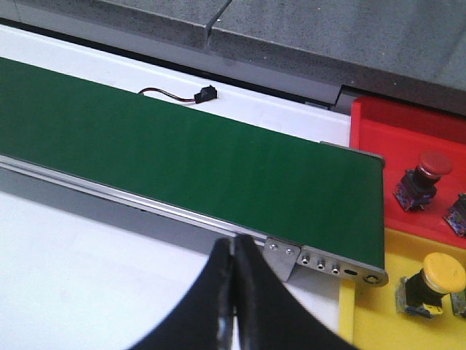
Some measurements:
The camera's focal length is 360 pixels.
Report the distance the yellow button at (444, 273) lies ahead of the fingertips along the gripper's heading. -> Approximately 17.4 centimetres.
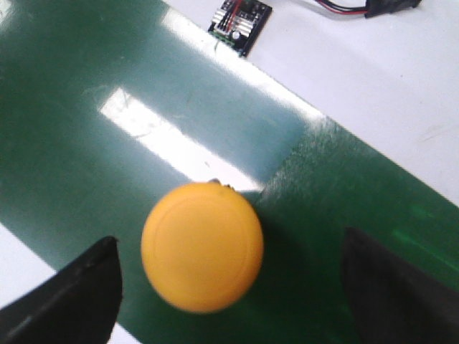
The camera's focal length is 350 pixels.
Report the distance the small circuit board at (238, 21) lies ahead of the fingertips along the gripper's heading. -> Approximately 17.8 centimetres.
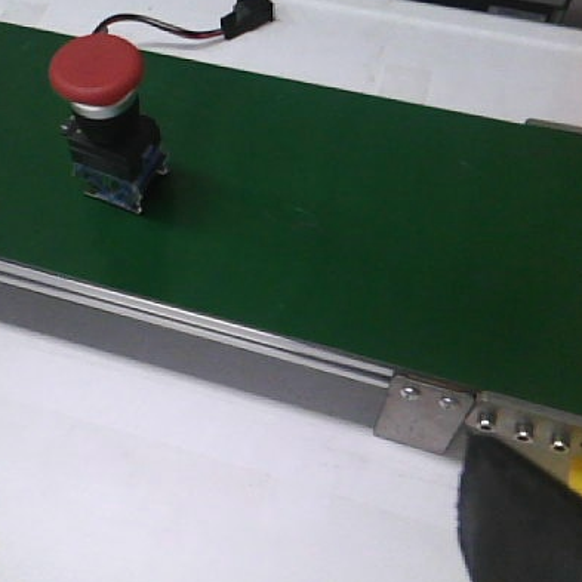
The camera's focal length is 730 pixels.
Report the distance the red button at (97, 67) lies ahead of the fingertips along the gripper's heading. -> Approximately 20.2 centimetres.
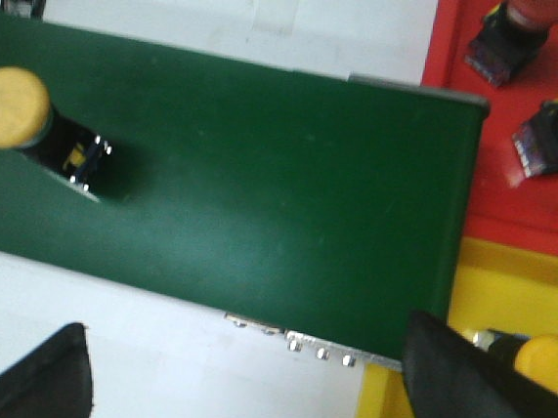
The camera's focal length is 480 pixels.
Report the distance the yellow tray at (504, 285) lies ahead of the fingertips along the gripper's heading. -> Approximately 17.9 centimetres.
